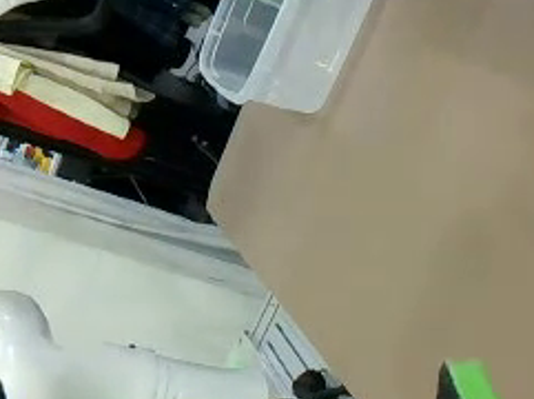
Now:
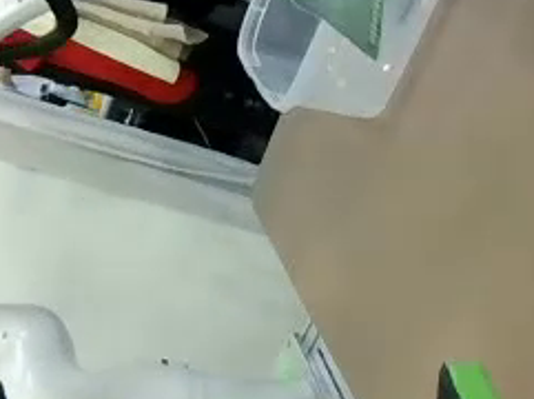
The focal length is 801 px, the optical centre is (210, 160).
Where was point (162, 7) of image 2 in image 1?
[114, 67]
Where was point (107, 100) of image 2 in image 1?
[55, 163]
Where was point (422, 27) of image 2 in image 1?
[353, 36]
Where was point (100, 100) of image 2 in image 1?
[48, 164]
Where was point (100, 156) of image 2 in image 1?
[51, 208]
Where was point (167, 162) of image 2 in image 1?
[110, 217]
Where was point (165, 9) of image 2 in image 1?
[116, 69]
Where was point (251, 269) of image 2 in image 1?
[195, 315]
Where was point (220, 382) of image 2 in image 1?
[181, 364]
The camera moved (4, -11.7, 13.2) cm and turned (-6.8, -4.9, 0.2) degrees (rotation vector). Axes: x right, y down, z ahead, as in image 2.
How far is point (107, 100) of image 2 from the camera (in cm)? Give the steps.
In image 1: (55, 163)
Lens distortion: small
Corrected for the turn = (55, 163) rotated by (6.8, 4.9, -0.2) degrees = (124, 68)
Shift in y = 68 − 100 = -32 px
Pixels from centre = 68 − 160 = -92 px
Depth = (focal length × move down − pixels from centre × move ahead) ÷ shift = (801 × (-11.7) − (-92) × 13.2) ÷ (-32) = (-9371.7 − (-1214.4)) ÷ (-32) = -8157.3 ÷ (-32) = 254.9 cm
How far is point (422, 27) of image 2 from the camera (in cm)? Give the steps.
In image 1: (353, 36)
Lens distortion: too large to triangulate
Estimated depth ≈ 68.9 cm
